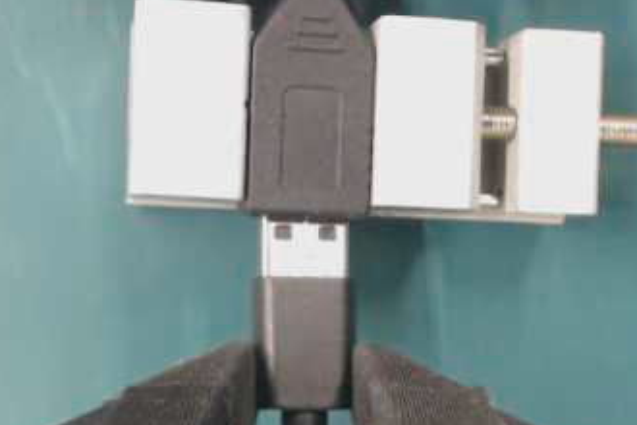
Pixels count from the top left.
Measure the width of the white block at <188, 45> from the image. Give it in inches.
0.6 in.
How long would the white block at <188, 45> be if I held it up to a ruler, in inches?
1.1 in.
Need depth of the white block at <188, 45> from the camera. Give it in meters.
0.169 m.
